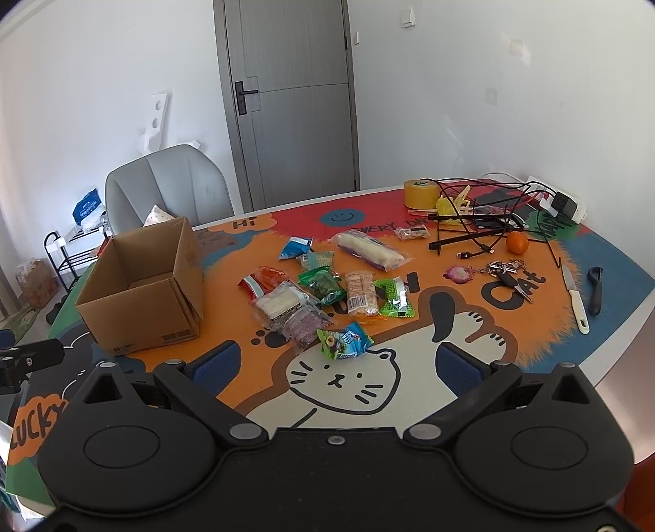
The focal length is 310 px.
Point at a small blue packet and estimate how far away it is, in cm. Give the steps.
Position in the image: (297, 246)
Edge pixels: (283, 247), (310, 247)
Apparent span = 310 - 283 = 27 px
Real span ~ 4.5 cm
Depth = focal length * real span / apparent span = 310 * 4.5 / 27 = 51.7 cm
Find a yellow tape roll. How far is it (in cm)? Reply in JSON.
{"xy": [421, 192], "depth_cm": 62.8}
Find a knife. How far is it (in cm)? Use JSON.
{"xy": [578, 309], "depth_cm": 34.2}
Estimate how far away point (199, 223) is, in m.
1.08
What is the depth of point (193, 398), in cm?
6.6
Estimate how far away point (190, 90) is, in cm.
154.2
